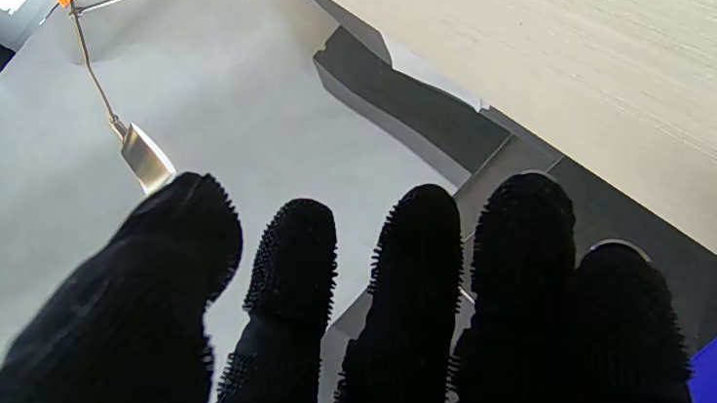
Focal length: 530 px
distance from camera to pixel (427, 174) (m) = 0.62
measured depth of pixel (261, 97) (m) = 0.83
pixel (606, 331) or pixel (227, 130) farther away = pixel (227, 130)
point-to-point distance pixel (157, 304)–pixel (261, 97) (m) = 0.78
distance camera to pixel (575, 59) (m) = 0.31
